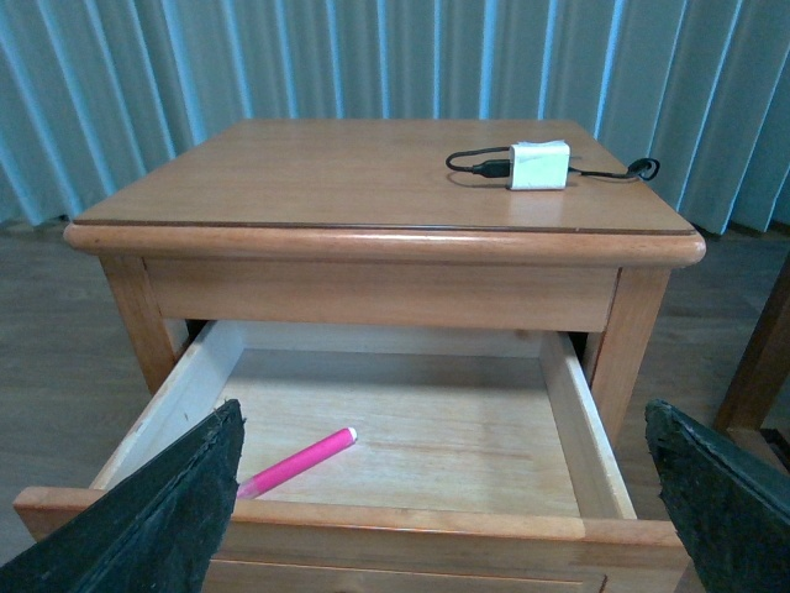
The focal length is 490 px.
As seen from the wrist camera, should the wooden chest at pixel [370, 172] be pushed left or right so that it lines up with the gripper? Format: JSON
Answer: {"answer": "right"}
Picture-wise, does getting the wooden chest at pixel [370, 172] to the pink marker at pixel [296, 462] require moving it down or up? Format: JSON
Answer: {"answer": "down"}
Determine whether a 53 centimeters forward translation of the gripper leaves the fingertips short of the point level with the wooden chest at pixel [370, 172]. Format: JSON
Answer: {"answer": false}
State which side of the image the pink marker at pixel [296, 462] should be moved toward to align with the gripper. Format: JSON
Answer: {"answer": "right"}
